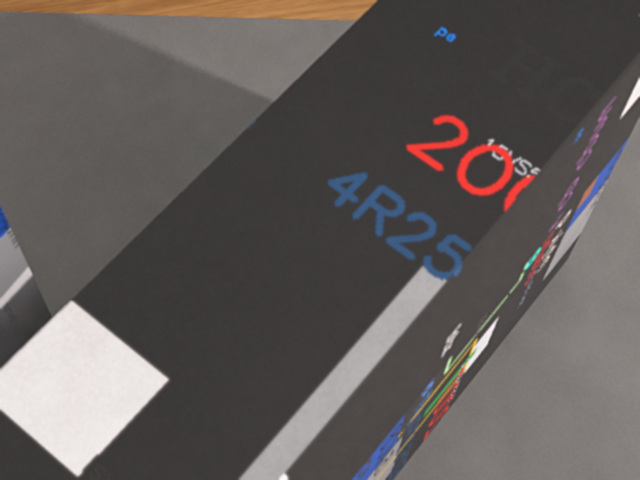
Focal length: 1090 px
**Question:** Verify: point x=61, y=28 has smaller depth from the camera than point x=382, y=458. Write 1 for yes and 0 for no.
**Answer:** 0

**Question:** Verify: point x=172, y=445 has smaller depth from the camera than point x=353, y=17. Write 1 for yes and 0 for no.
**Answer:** 1

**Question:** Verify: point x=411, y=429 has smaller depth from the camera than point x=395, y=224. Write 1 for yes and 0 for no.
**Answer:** 0

